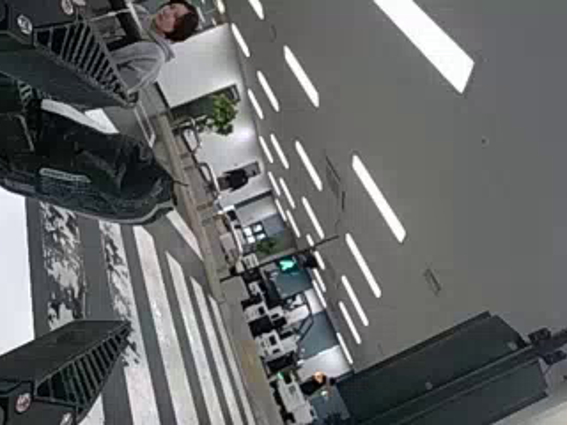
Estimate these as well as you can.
| the surface at (224,154) camera range | 820 cm. |
| estimated depth of the surface at (243,213) | 835 cm. |
| deeper of the surface at (238,344) and the surface at (511,82) | The surface at (238,344). |
| lens-to-surface at (461,287) distance | 370 cm. |
| the surface at (121,307) distance from lens | 273 cm. |
| viewer distance to the surface at (413,156) | 362 cm. |
